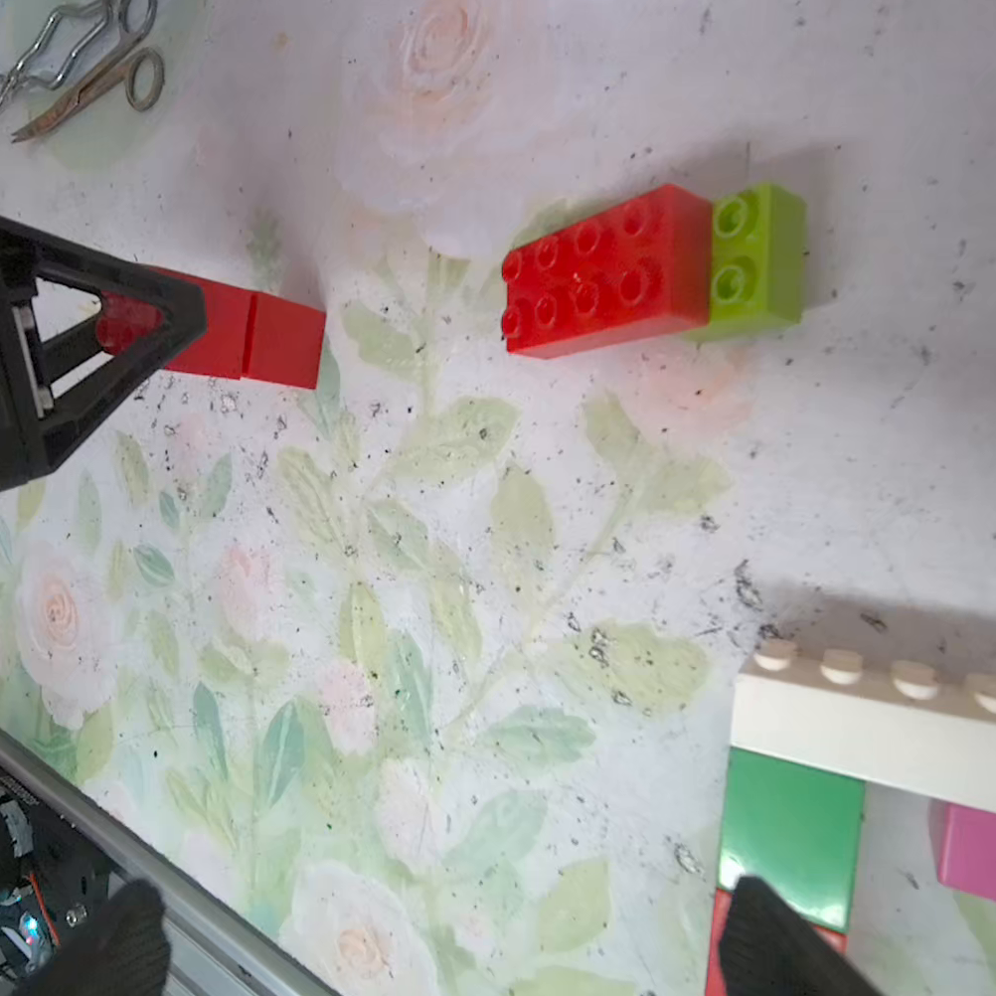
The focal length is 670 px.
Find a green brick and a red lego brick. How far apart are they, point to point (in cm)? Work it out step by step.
Green brick: pixel (793, 808), depth ~ 17.3 cm
Red lego brick: pixel (608, 282), depth ~ 19.1 cm
Offset in the image plane ~ 14.0 cm
Depth offset = 19.1 - 17.3 = 1.8 cm
Straight-line distance = sqrt(offset in the image plane**2 + depth offset**2) = sqrt(14.0**2 + 1.8**2) = 14.1 cm
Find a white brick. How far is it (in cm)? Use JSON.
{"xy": [853, 717], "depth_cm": 16.4}
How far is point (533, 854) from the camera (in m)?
0.250
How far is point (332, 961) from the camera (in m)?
0.310
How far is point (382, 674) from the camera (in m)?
0.284
